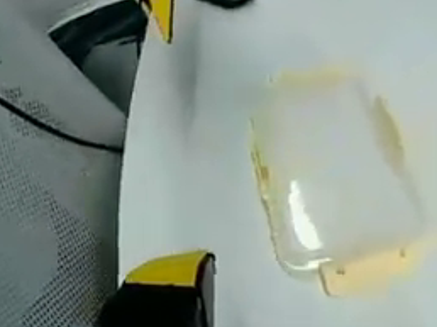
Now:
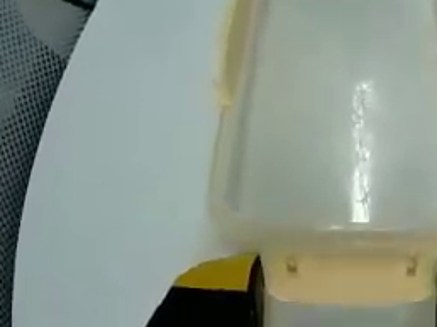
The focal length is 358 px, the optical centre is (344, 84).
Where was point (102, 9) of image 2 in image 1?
[131, 151]
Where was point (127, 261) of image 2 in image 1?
[230, 312]
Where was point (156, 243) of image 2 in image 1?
[247, 293]
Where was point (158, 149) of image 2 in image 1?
[225, 237]
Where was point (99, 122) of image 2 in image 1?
[169, 232]
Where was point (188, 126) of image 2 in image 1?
[241, 218]
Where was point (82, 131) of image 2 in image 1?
[156, 240]
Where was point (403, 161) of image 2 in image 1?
[377, 203]
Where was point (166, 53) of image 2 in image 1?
[204, 176]
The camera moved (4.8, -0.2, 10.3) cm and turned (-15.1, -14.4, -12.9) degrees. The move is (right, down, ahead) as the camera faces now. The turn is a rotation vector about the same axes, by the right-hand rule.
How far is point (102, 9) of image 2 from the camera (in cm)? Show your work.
In image 1: (131, 151)
Lens distortion: too large to triangulate
Estimated depth ≈ 18.7 cm
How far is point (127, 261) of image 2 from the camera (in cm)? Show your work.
In image 1: (230, 312)
Lens distortion: too large to triangulate
Estimated depth ≈ 11.6 cm
